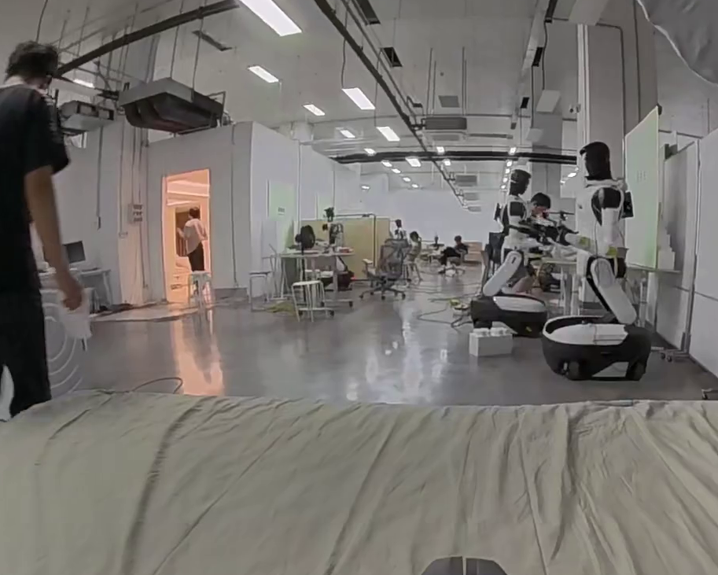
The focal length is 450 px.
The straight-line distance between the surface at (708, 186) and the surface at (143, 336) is 234.4 in.
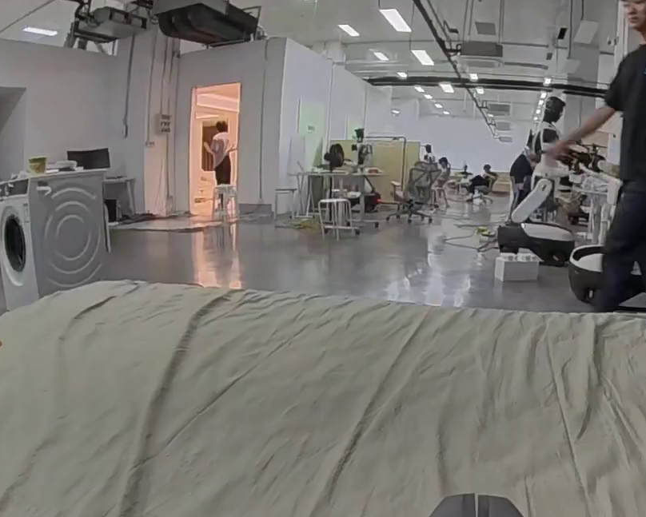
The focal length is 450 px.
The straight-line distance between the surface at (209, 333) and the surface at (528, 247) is 134.8 in.
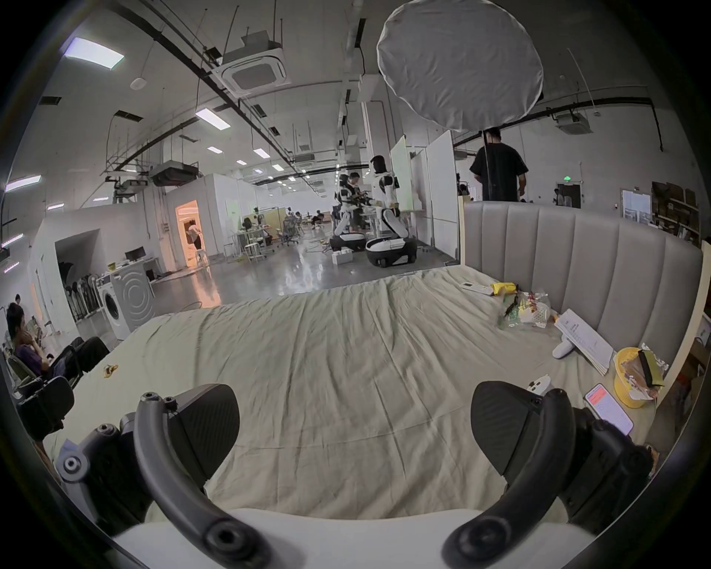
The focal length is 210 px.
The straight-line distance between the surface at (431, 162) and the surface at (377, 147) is 118.7 in.
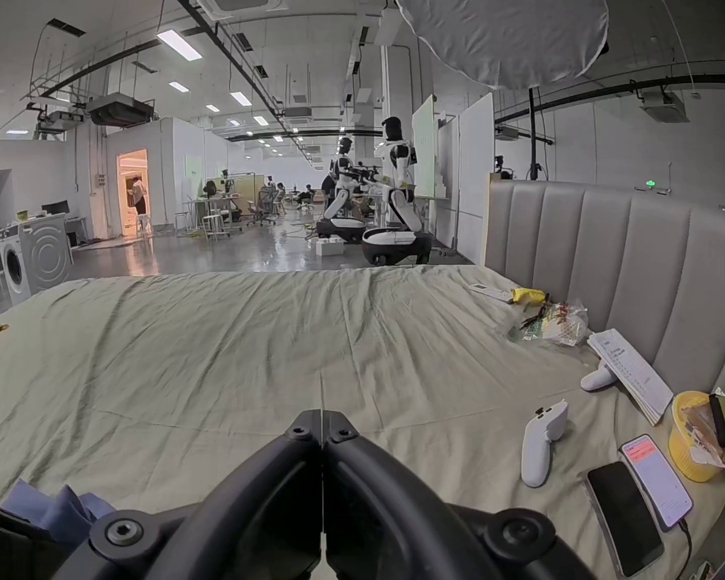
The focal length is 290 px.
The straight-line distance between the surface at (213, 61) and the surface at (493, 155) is 260.3 in.
